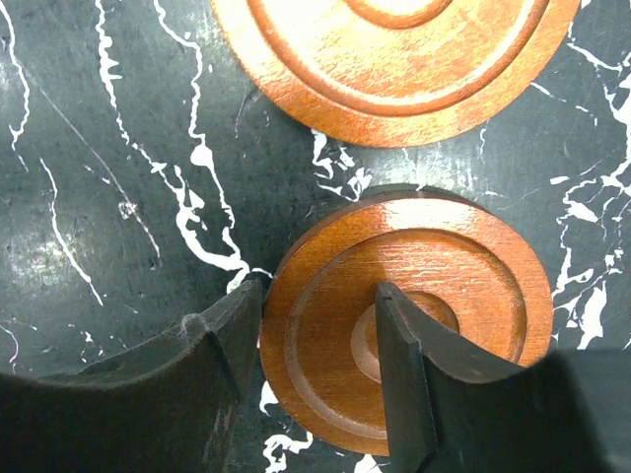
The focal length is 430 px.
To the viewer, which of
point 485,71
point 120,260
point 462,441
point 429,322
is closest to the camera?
point 462,441

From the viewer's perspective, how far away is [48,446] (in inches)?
1.75

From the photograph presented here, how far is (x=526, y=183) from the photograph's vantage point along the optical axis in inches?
5.86

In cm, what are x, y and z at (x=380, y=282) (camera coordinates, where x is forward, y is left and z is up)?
(13.9, -2.1, -1.5)

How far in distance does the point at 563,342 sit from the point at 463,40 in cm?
12.7

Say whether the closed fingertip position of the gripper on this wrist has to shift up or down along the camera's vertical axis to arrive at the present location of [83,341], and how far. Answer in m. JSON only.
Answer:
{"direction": "down", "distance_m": 0.021}

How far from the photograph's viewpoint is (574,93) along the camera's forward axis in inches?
5.47

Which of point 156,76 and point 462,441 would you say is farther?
point 156,76

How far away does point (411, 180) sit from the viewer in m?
0.148

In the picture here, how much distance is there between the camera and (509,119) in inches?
5.57

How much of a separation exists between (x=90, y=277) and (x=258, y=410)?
0.275ft

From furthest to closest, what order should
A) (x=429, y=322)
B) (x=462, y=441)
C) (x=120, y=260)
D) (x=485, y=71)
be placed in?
(x=120, y=260) > (x=485, y=71) > (x=429, y=322) > (x=462, y=441)

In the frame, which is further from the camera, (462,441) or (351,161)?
(351,161)

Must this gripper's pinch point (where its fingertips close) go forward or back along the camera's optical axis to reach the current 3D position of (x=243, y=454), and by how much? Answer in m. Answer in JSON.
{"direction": "forward", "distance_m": 0.036}

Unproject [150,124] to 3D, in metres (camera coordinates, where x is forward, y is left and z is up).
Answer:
(0.140, 0.053, 0.036)

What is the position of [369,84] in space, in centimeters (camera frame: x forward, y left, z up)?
(12.9, -1.6, 4.6)

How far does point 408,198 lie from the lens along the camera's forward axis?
13.8cm

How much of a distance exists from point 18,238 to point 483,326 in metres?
0.169

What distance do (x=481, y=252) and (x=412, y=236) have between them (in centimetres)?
2.6

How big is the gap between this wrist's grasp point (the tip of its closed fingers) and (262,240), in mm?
26

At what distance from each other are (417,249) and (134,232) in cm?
9.8

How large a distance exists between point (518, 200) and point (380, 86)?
0.218 feet

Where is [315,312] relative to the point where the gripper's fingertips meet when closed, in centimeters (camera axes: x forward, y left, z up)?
(0.4, 0.0, -0.8)

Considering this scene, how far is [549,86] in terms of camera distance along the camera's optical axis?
0.138 meters

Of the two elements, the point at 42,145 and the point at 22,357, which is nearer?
the point at 42,145

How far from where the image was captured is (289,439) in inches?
7.21

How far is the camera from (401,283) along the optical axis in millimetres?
151
